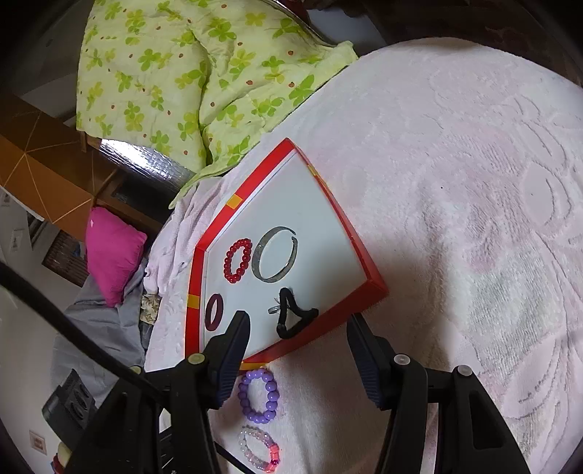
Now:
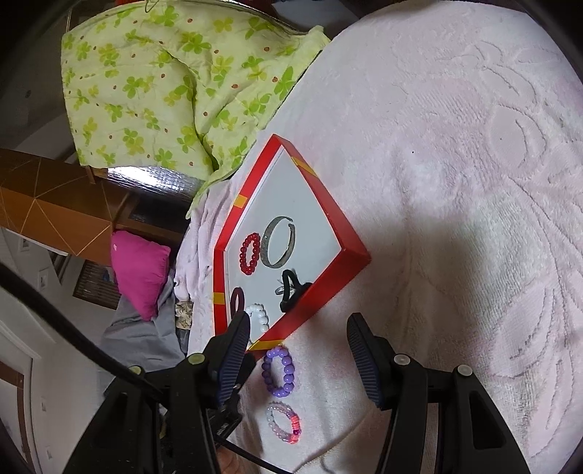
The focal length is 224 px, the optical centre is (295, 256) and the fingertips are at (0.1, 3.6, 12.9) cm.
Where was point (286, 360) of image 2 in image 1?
[270, 385]
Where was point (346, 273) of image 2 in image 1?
[361, 305]
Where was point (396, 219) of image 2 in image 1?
[420, 255]
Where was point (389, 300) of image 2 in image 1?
[407, 339]
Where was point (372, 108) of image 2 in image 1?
[403, 135]
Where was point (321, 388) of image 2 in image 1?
[311, 421]
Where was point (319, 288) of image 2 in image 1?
[330, 317]
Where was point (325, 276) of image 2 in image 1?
[342, 305]
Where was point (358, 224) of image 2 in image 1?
[377, 252]
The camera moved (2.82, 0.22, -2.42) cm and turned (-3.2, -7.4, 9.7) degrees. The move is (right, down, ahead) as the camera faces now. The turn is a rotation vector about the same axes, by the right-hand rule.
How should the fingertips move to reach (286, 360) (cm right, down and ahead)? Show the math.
Same point in image 1: (270, 385)
Lens distortion: large, but it has little effect on this depth
Without the rotation = (270, 385) rotated by (3.2, 7.4, -9.7) degrees = (320, 369)
Disparity in x = 320 − 286 = 34 px
Pixels from centre = 320 − 295 = 25 px
Depth = (focal length × move right − pixels from centre × move ahead) ÷ disparity = (224 × 2.82 − 25 × (-2.42)) ÷ 34 = (631.68 − (-60.5)) ÷ 34 = 692.18 ÷ 34 = 20.4 cm
Right of the camera ≈ -0.9 cm
Down from the camera ≈ 10.2 cm
From the fingertips = (right, down, depth) − fingertips = (-0.9, 10.2, 20.4) − (0.1, 3.6, 12.9) = (-1.0, 6.6, 7.5) cm
Would closing now pinch that exact spot? no
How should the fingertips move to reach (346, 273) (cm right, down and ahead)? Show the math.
Same point in image 1: (361, 305)
Lens distortion: small
Without the rotation = (361, 305) rotated by (3.2, 7.4, -9.7) degrees = (400, 279)
Disparity in x = 400 − 346 = 54 px
Pixels from centre = 400 − 295 = 105 px
Depth = (focal length × move right − pixels from centre × move ahead) ÷ disparity = (224 × 2.82 − 105 × (-2.42)) ÷ 54 = (631.68 − (-254.1)) ÷ 54 = 885.78 ÷ 54 = 16.4 cm
Right of the camera = (x − centre x) × depth ÷ focal length = (346 − 295) × 16.4 ÷ 224 = 3.7 cm
Down from the camera = (y − centre y) × depth ÷ focal length = (273 − 256) × 16.4 ÷ 224 = 1.2 cm
From the fingertips = (right, down, depth) − fingertips = (3.7, 1.2, 16.4) − (0.1, 3.6, 12.9) = (3.6, -2.4, 3.5) cm
Would closing now pinch that exact spot? no
